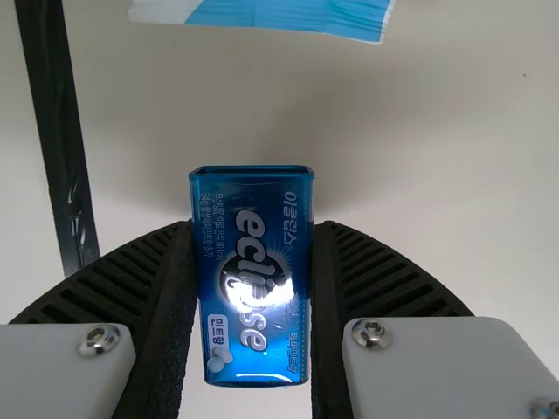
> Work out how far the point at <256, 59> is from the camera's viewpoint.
Looks like 14.3 cm.
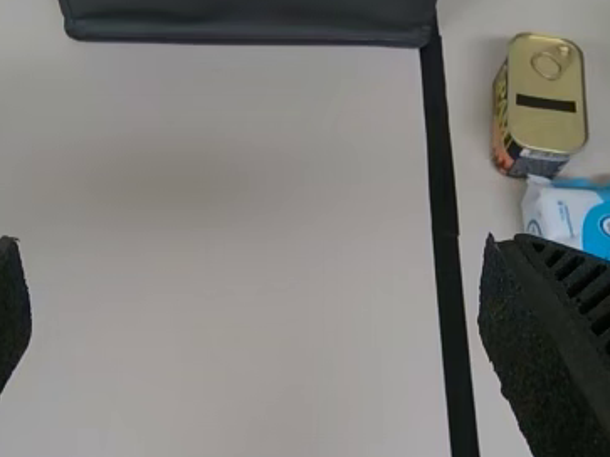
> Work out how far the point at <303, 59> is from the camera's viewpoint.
Looks like 53.5 cm.
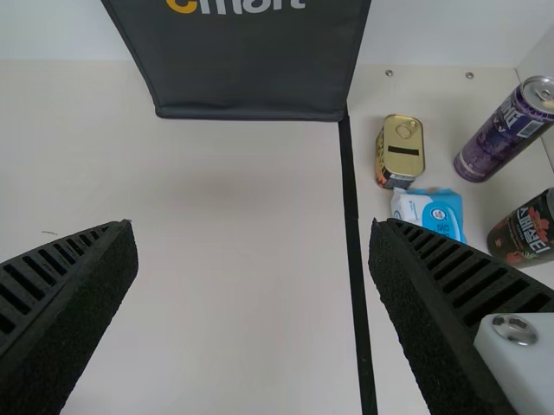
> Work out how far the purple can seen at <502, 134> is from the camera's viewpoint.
Looks like 41.5 cm.
